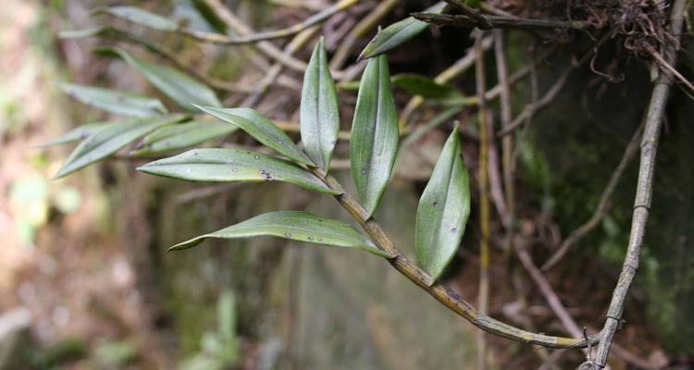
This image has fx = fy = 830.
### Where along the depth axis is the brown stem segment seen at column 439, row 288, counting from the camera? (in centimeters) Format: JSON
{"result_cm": 29.1}

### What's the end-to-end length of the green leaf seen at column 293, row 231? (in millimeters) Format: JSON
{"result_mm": 76}

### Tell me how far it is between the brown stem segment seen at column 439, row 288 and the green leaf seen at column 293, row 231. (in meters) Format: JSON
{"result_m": 0.055}

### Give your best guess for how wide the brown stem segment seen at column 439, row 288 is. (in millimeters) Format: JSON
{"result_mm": 4}

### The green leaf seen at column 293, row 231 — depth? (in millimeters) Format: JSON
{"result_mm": 286}

